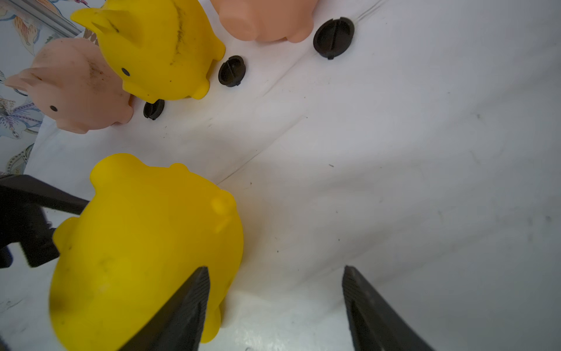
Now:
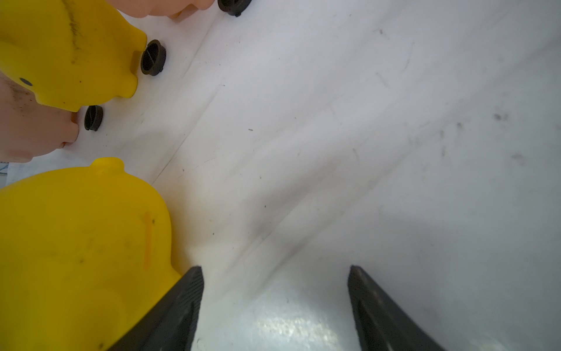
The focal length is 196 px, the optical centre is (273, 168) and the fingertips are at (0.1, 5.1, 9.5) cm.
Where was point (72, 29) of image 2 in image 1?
[178, 36]
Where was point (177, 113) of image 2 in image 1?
[250, 128]
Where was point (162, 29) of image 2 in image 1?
[245, 48]
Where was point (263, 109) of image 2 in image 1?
[347, 150]
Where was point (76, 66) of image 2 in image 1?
[172, 68]
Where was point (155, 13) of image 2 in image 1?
[257, 40]
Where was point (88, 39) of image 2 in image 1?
[187, 46]
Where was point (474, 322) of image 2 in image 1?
out of view
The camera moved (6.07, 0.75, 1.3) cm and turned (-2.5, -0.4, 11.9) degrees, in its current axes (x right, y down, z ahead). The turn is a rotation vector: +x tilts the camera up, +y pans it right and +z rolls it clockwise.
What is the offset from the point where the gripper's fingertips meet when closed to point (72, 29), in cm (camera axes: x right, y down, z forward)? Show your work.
In image 1: (178, 36)
Lens distortion: small
Without the rotation = (178, 36) rotated by (2.5, 0.4, -11.9) degrees = (150, 47)
Disparity in x = 150 - 72 = 78 px
Pixels from centre = 150 - 273 = -123 px
Depth = (focal length · move right - pixels from centre · move ahead) / disparity = (196 · 6.07 - (-123) · 1.3) / 78 = (1189.72 - (-159.9)) / 78 = 1349.62 / 78 = 17.3 cm
Right of the camera ≈ -17.8 cm
Down from the camera ≈ -11.4 cm
Offset = (right, down, depth) - fingertips = (-17.8, -11.4, 17.3) - (0.1, 5.1, 9.5) = (-17.9, -16.5, 7.8) cm
Would closing now pinch that exact spot? no
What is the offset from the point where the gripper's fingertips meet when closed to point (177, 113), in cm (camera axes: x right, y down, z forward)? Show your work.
In image 1: (250, 128)
Lens distortion: small
Without the rotation = (250, 128) rotated by (2.5, 0.4, -11.9) degrees = (242, 125)
Disparity in x = 242 - 177 = 65 px
Pixels from centre = 242 - 273 = -31 px
Depth = (focal length · move right - pixels from centre · move ahead) / disparity = (196 · 6.07 - (-31) · 1.3) / 65 = (1189.72 - (-40.3)) / 65 = 1230.02 / 65 = 18.9 cm
Right of the camera ≈ -9.3 cm
Down from the camera ≈ -4.9 cm
Offset = (right, down, depth) - fingertips = (-9.3, -4.9, 18.9) - (0.1, 5.1, 9.5) = (-9.4, -10.0, 9.4) cm
Would closing now pinch that exact spot? no
